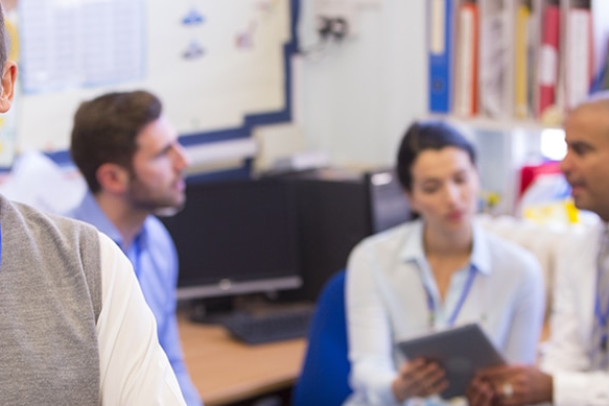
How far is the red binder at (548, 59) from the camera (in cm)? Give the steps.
Edges: (553, 2), (545, 111)
Real span ≈ 33.3 cm
Apparent span = √((553 − 545)² + (111 − 2)²) = 109 px
Focal length ≈ 1100 px
Distance from the camera = focal length × real span / apparent span = 1100 × 33.3 / 109 = 336.1 cm
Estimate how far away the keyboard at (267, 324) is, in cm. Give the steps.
Edges: (223, 324), (311, 317)
Real span ≈ 28.2 cm
Apparent span = √((311 − 223)² + (324 − 317)²) = 88 px
Distance from the camera = focal length × real span / apparent span = 1100 × 28.2 / 88 = 352.5 cm
